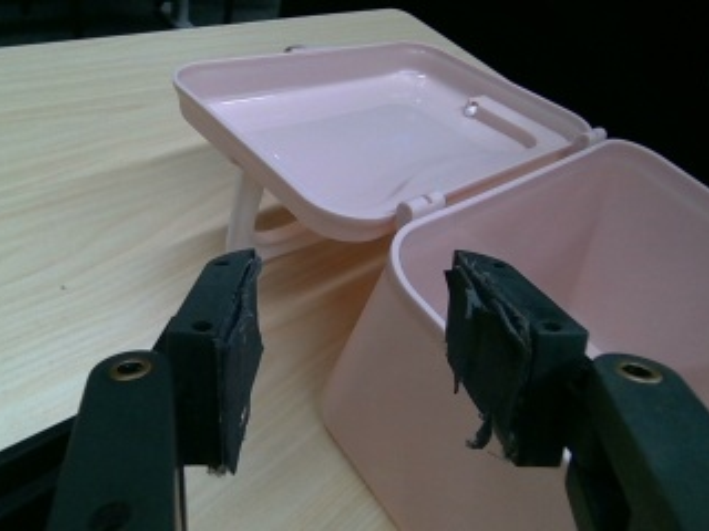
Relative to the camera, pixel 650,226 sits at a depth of 30.4 cm.
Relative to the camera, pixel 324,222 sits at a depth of 19.7 cm.
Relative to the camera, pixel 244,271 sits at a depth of 9.6 cm.
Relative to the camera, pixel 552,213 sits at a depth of 28.9 cm.
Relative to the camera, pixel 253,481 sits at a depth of 22.6 cm.
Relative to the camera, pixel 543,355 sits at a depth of 7.7 cm.
